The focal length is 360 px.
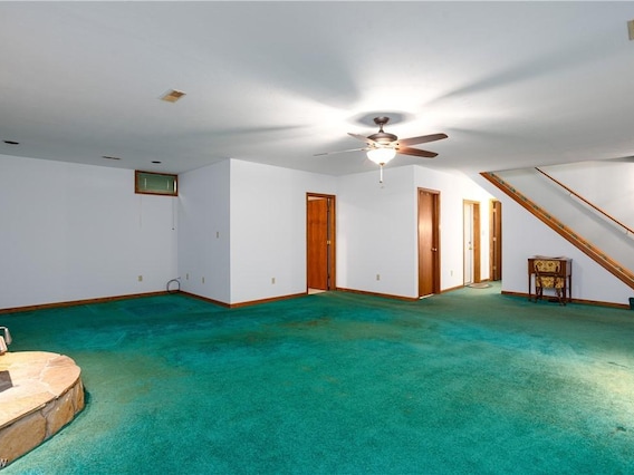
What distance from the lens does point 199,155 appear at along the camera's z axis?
5.77m

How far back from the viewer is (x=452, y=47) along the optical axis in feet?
8.02

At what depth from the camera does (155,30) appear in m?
2.18

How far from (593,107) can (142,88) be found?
4.31m

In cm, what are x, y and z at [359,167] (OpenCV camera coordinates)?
(82, -134, 693)

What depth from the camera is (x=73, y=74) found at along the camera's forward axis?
2.74m

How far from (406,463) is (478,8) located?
2579mm

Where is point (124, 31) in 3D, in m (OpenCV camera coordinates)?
(-1.20, -1.28, 2.18)

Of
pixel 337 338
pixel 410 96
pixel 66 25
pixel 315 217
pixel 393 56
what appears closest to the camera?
pixel 66 25

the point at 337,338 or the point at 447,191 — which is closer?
the point at 337,338

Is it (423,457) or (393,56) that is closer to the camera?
(423,457)

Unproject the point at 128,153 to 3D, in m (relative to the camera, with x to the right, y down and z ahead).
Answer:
(-2.97, -1.33, 5.55)

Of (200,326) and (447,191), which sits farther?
(447,191)

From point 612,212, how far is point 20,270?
11015mm

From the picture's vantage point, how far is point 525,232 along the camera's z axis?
741 cm

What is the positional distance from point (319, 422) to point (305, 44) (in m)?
2.55

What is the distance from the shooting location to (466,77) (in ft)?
9.60

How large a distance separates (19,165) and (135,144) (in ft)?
8.22

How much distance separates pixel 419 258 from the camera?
689 centimetres

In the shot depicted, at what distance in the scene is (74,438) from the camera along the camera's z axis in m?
2.23

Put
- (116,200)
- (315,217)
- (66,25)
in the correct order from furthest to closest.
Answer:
(315,217) > (116,200) > (66,25)

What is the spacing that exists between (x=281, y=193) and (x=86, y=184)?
11.8ft

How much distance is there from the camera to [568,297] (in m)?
6.79
